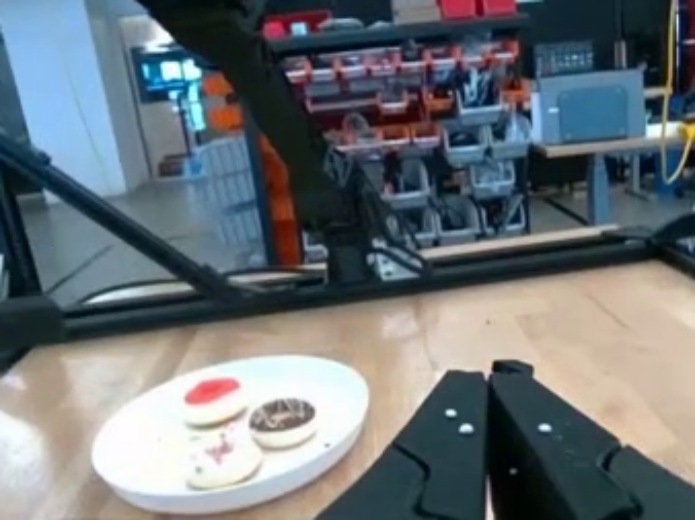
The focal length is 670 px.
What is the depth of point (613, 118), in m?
2.103
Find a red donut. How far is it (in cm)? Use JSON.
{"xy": [216, 389], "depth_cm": 51.2}
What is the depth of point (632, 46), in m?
3.553
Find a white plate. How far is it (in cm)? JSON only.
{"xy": [138, 453], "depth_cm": 46.7}
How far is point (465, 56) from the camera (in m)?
2.033
